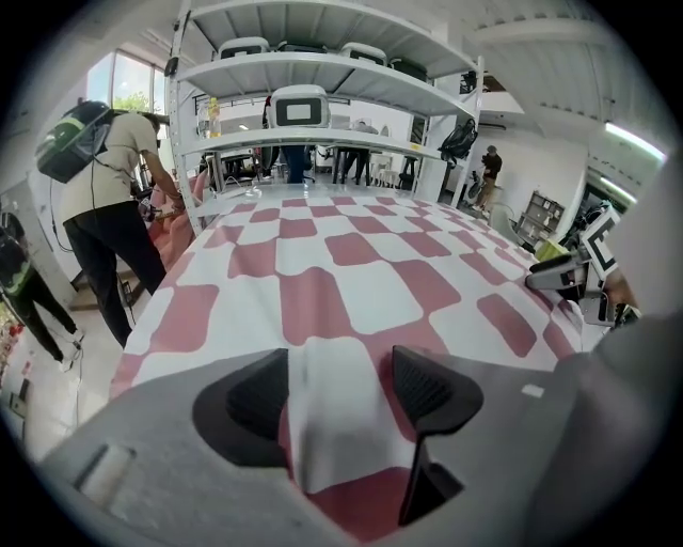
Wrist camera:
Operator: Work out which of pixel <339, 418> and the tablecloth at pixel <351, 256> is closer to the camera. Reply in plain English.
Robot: Of pixel <339, 418> and the tablecloth at pixel <351, 256>, nearest the camera position is pixel <339, 418>.
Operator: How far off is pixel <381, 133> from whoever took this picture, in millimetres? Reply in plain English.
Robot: Measured from the camera, pixel <381, 133> is 3659 mm away.
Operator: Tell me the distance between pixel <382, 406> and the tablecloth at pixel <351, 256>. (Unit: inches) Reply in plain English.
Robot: From pixel <382, 406> to the tablecloth at pixel <351, 256> it is 6.7 in.
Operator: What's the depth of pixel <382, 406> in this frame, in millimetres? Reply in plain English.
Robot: From where the picture was taken, pixel <382, 406> is about 94 mm away.
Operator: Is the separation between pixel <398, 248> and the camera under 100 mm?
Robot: no
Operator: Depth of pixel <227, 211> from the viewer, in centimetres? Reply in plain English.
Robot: The camera is separated from pixel <227, 211> by 36.7 cm.
